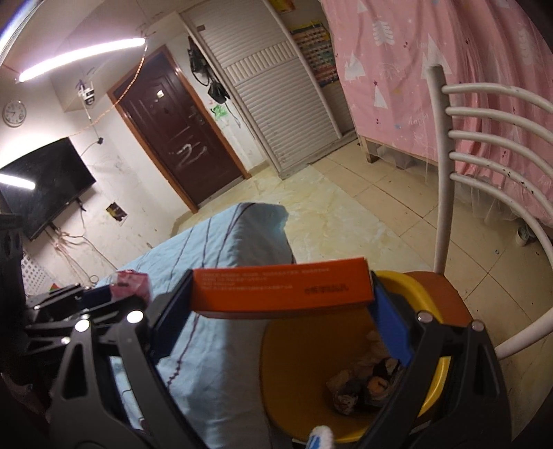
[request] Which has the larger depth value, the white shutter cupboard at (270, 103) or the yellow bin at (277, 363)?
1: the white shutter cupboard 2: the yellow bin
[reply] 1: the white shutter cupboard
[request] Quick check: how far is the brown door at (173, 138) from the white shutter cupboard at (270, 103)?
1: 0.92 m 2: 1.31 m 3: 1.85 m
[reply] 2: 1.31 m
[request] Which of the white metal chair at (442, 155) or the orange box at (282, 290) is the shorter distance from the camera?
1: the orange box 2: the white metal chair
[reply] 1: the orange box
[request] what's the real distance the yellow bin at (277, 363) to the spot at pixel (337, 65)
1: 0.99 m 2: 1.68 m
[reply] 2: 1.68 m
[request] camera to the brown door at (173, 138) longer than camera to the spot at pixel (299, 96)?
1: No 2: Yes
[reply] 2: Yes
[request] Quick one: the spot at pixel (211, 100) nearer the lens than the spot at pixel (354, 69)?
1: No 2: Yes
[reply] 1: No
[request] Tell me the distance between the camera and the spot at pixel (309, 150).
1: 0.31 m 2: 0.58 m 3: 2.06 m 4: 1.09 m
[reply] 3: 2.06 m
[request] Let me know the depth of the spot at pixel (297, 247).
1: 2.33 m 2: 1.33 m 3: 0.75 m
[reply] 2: 1.33 m
